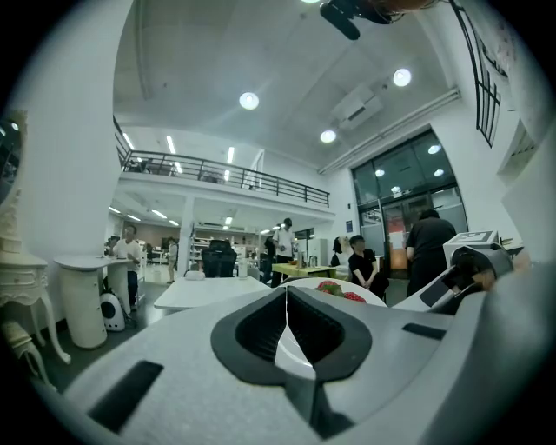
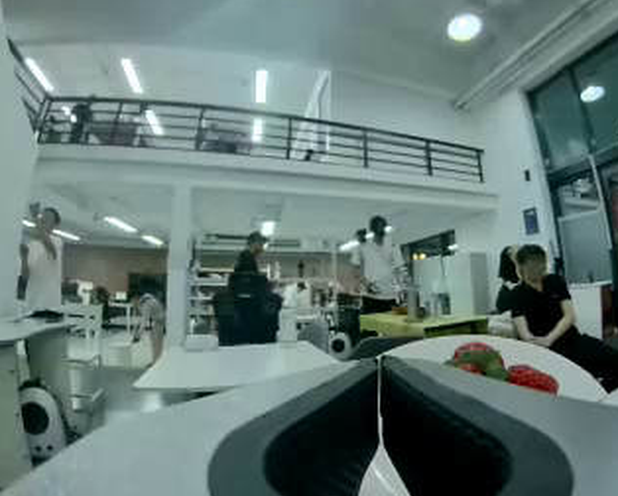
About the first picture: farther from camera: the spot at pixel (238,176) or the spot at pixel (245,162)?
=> the spot at pixel (245,162)
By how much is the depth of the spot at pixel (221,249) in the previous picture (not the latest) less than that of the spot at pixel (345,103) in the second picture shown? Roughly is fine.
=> 3.3 m
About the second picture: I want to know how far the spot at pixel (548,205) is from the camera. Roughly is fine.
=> 4.1 m
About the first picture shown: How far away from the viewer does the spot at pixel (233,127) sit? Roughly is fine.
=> 4.1 m
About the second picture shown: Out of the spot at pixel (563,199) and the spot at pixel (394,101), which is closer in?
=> the spot at pixel (563,199)
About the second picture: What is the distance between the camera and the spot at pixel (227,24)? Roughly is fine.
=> 4.4 m
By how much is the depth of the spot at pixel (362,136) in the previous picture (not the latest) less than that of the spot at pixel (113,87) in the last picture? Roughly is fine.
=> 1.9 m
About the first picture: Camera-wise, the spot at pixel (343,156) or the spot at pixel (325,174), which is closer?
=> the spot at pixel (343,156)
